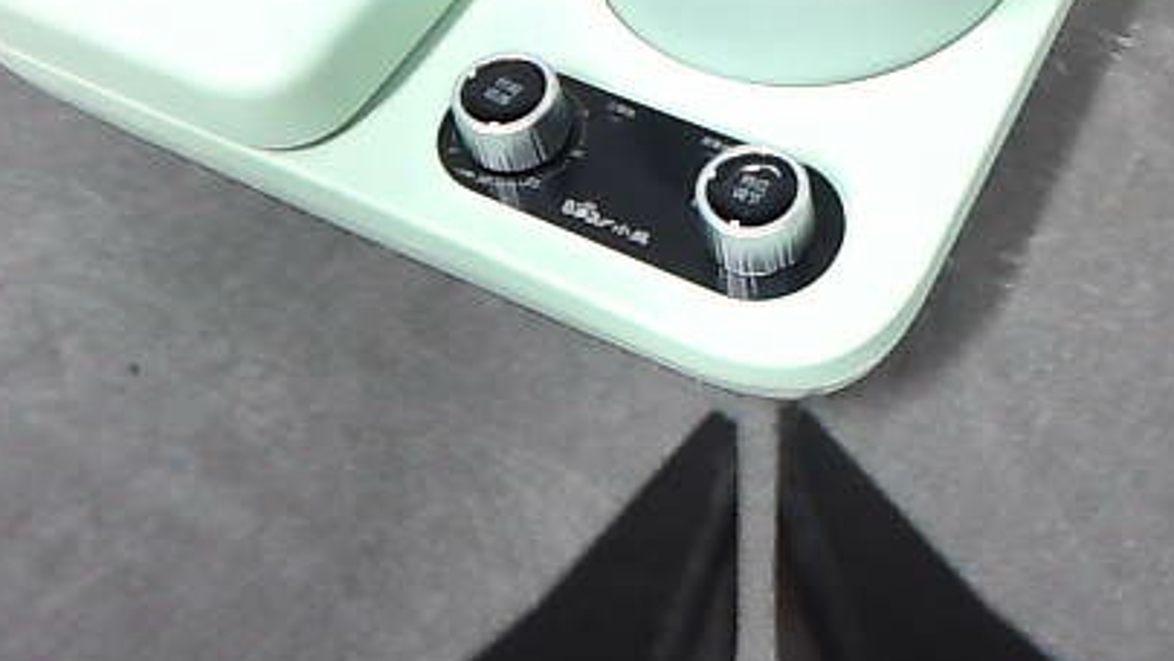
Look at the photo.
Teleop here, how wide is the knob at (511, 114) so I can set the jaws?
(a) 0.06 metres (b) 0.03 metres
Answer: (b)
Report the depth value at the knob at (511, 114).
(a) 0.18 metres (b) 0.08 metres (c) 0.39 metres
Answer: (c)
